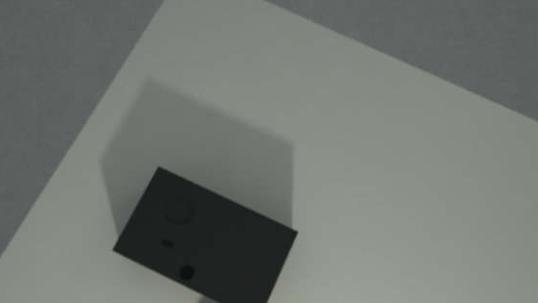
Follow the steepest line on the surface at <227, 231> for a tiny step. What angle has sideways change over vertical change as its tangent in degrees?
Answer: 90
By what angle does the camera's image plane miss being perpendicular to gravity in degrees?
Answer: 20
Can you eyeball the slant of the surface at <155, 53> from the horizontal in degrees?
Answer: 0
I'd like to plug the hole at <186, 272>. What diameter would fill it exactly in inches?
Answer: 0.7
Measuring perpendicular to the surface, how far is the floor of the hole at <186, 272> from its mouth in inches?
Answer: 0.6
